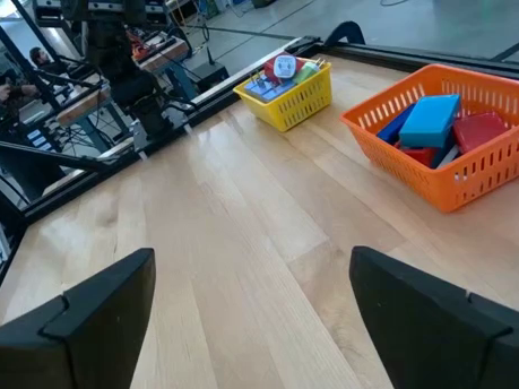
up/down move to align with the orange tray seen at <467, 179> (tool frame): down: 24 mm
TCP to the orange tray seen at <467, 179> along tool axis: 164 mm
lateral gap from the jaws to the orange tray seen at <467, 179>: right: 172 mm
